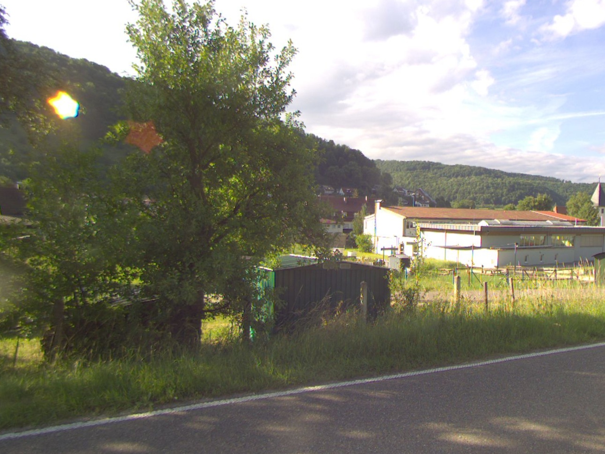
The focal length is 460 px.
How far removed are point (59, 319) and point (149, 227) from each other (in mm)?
1860

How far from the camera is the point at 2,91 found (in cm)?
768

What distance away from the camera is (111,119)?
6783 millimetres

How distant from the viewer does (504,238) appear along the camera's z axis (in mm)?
57287

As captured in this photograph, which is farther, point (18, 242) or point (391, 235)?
point (391, 235)

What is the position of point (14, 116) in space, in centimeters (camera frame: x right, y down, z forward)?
(-462, -171, 812)

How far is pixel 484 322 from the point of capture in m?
6.60

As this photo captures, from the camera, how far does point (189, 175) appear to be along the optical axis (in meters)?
7.09

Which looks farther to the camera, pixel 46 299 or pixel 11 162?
pixel 46 299

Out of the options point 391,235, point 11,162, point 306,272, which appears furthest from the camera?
point 391,235

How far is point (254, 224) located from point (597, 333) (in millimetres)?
5650

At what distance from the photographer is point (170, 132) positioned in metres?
6.34

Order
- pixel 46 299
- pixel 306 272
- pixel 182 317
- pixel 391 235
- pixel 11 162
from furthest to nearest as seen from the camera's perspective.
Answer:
pixel 391 235
pixel 306 272
pixel 182 317
pixel 46 299
pixel 11 162

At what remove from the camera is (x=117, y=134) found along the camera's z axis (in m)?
7.06

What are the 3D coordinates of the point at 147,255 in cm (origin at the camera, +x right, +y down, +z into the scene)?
(-195, 36, 612)

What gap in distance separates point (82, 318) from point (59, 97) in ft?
9.62

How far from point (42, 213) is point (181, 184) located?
5.55 feet

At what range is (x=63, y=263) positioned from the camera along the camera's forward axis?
6674mm

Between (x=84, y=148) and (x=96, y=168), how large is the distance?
15.6 inches

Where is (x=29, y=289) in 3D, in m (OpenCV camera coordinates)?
(-3.59, 0.80, 6.57)

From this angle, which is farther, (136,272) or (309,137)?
(309,137)

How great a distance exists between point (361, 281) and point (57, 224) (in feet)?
15.5

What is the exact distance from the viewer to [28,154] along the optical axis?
7663 millimetres
